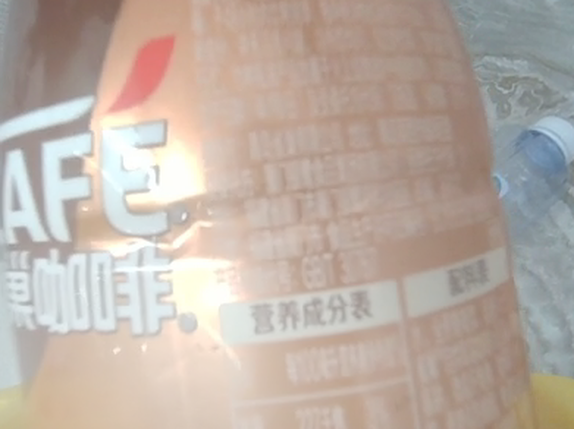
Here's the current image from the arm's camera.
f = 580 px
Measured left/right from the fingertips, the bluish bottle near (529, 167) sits 162 millimetres right.
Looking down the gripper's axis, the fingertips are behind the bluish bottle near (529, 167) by 273 millimetres.
